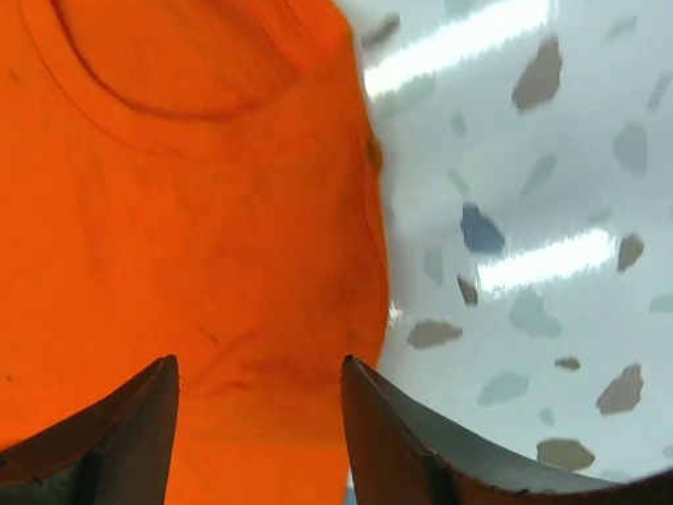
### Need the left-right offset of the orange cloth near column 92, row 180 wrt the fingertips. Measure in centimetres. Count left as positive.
7.2

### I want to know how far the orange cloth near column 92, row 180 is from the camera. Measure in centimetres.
22.2

